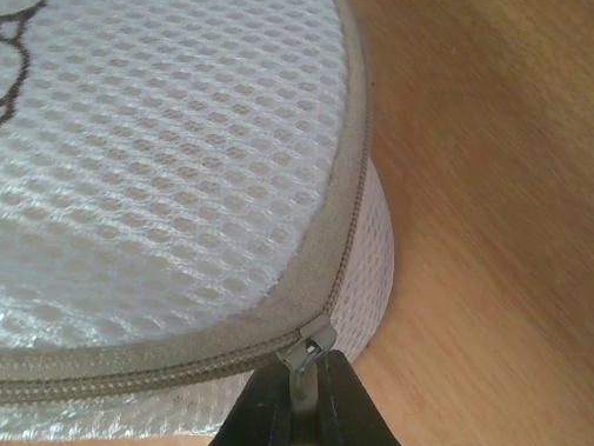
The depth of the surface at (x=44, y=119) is 0.09 meters.
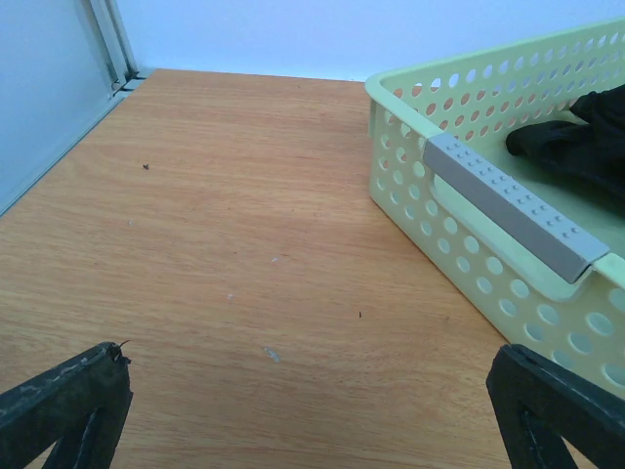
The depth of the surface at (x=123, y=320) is 0.20 meters.
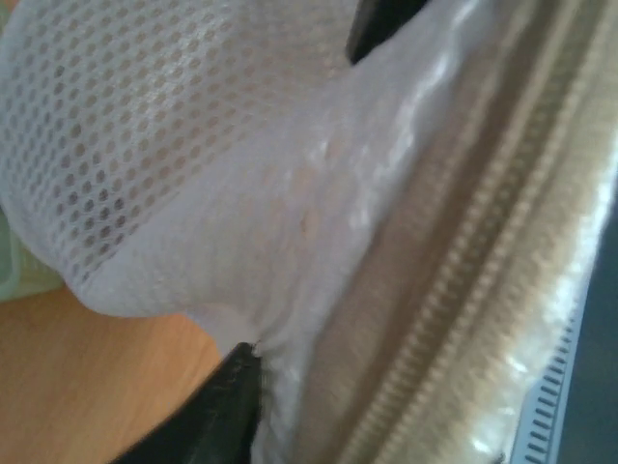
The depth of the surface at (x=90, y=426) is 0.34 meters.
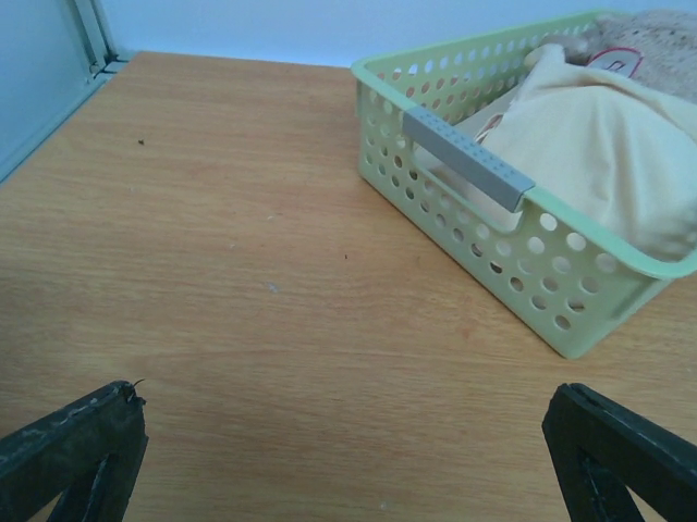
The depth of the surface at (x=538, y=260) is 0.21 meters.
